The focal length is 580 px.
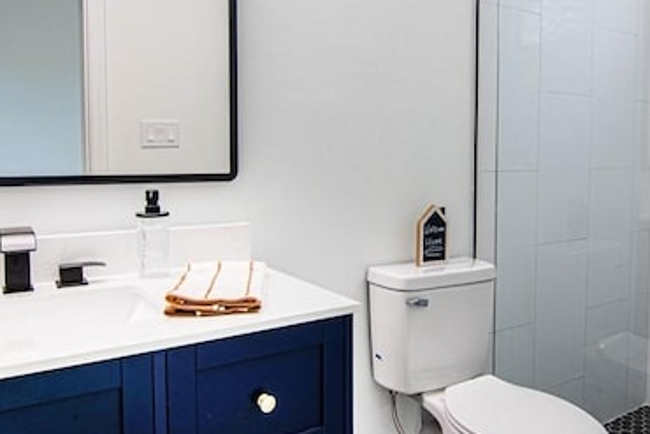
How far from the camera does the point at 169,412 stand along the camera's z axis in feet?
3.29

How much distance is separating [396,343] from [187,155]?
0.81 m

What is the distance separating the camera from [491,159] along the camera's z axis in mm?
2106

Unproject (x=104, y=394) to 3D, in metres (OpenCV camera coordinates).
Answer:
(-0.33, 0.27, 0.96)

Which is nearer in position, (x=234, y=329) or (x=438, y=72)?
(x=234, y=329)

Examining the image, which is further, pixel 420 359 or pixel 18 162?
pixel 420 359

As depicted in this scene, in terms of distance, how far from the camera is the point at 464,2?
6.53 feet

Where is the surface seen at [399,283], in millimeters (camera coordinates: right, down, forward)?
(228, 198, 1750)

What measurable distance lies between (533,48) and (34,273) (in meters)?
1.75

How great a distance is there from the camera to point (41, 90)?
1.36 metres

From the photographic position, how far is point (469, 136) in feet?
6.80

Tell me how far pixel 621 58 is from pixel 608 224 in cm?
67

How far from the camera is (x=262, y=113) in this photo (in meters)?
1.64

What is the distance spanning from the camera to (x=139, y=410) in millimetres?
982

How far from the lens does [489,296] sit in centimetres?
188

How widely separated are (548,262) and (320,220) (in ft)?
3.22

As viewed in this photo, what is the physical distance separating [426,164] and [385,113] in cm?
24

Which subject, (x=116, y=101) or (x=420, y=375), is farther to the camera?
(x=420, y=375)

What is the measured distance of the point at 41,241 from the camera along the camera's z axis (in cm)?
136

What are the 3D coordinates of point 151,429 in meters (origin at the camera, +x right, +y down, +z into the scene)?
(-0.27, 0.34, 0.99)

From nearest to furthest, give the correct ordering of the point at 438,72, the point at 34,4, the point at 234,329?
the point at 234,329
the point at 34,4
the point at 438,72

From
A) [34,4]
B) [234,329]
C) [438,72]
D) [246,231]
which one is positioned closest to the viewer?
[234,329]

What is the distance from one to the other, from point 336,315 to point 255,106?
73cm
